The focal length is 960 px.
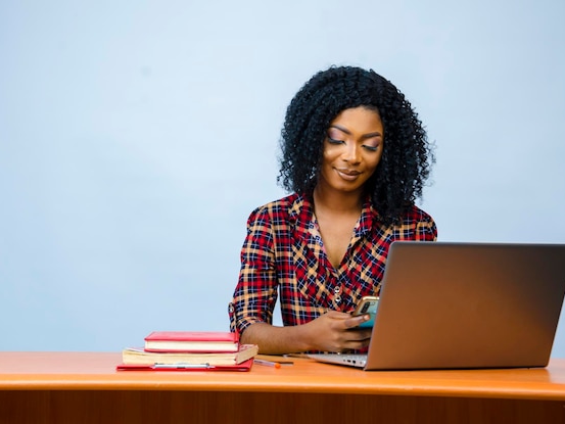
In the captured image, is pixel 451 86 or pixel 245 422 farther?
pixel 451 86

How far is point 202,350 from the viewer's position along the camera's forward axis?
1.61m

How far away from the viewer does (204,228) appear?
3.65 meters

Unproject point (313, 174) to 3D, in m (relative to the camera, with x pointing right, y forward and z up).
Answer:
(0.08, 2.49, 0.10)

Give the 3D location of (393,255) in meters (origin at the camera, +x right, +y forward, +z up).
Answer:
(0.18, 1.54, -0.07)

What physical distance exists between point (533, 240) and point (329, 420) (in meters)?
1.97

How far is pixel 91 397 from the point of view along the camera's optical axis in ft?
5.87

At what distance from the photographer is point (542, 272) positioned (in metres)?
1.65

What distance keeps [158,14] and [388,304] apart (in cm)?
242

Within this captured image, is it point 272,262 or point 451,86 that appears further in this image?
point 451,86

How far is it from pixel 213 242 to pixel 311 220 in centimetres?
124

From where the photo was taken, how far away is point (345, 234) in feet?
8.06

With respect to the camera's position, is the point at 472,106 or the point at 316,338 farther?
the point at 472,106

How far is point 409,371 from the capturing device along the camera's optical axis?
1.62 meters

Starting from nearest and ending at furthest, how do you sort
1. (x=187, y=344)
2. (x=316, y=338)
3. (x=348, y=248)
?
(x=187, y=344), (x=316, y=338), (x=348, y=248)

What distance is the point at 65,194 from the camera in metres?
3.62

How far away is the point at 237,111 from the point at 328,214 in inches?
50.2

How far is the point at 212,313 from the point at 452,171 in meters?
1.06

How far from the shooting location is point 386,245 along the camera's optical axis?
2.42m

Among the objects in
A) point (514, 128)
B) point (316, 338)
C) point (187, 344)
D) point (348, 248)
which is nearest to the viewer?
point (187, 344)

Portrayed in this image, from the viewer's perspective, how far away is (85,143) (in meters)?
3.64

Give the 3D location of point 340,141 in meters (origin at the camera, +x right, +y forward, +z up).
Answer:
(0.14, 2.31, 0.17)

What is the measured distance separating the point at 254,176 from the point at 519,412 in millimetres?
1984
